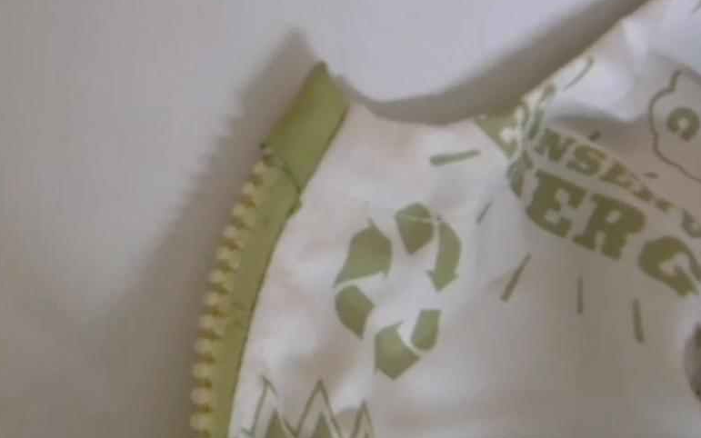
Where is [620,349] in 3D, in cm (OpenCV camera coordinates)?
(4.7, 2.3, 12.0)

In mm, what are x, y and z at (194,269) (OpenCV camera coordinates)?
(-27, 8, 101)

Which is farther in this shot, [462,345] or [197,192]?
[462,345]

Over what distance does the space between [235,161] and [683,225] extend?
0.283ft

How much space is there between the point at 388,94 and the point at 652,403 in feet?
0.23

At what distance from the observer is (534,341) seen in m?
0.12

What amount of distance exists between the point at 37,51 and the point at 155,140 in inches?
0.83

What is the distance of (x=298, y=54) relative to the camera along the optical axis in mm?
111

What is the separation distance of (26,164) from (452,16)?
0.278ft

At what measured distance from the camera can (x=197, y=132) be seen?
0.10 m

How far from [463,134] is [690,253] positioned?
47 millimetres

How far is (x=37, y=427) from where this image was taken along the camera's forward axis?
8.6 cm

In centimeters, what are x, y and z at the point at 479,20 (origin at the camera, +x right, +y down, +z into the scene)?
(2.4, -3.6, 13.4)

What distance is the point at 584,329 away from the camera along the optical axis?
12.3 centimetres

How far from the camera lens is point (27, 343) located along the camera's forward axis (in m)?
0.09

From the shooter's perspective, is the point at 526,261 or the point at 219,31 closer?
the point at 219,31

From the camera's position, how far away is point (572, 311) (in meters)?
0.12

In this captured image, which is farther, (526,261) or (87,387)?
(526,261)

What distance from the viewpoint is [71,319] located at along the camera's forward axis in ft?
0.29

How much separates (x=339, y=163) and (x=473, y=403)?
0.164 feet

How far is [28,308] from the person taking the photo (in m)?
0.09
